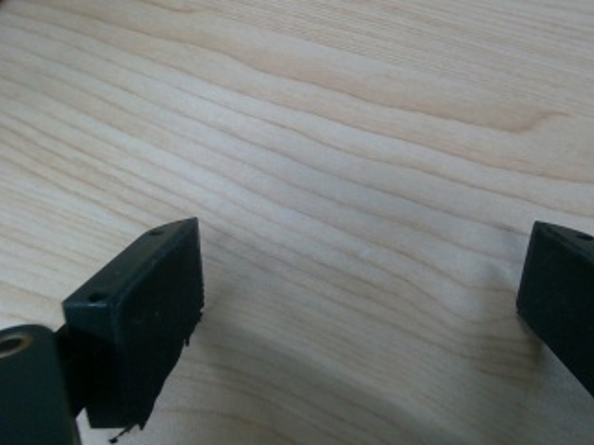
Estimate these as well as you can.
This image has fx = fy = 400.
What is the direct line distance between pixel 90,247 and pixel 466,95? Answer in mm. Straight line: 124 millimeters.
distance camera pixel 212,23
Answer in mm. About 153 millimeters.
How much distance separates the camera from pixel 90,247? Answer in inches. Somewhere near 4.5 inches.
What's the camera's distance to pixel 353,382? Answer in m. About 0.094 meters.
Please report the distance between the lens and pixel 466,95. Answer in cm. Roughly 12.8 centimeters.
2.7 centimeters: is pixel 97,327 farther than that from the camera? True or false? True.
